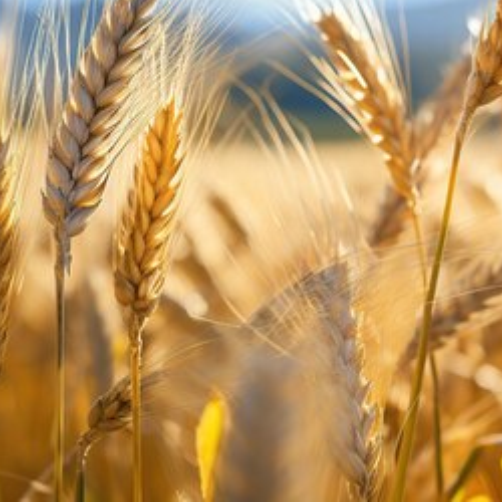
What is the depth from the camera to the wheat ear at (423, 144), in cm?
67.5
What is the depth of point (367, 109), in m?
0.566
